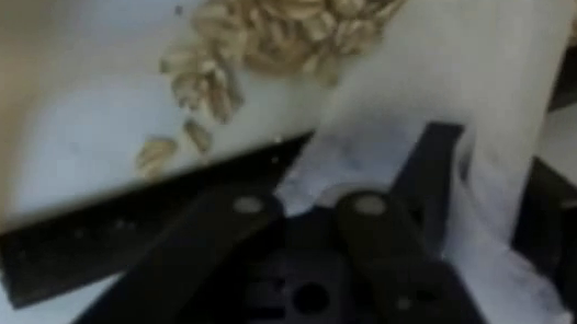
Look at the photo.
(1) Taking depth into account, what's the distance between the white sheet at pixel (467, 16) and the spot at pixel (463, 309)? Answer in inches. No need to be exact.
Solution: 3
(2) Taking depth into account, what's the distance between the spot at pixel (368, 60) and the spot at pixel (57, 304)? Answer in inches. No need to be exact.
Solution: 3
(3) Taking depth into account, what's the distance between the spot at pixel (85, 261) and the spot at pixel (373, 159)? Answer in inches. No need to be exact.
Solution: 2
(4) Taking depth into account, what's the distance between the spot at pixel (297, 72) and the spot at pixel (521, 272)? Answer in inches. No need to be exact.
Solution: 2
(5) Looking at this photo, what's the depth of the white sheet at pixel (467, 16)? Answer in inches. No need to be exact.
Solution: 6
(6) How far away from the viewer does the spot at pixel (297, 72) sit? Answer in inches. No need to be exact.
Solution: 6
